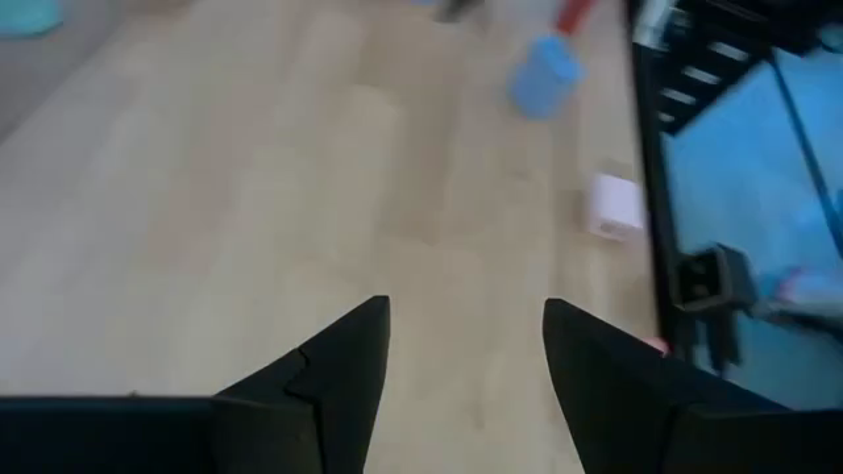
Q1. Work out how far left or right the blue block located at 545,78 is from the claw.
A1. 8.9cm right

Q2. depth of the blue block located at 545,78
A2. 35.4cm

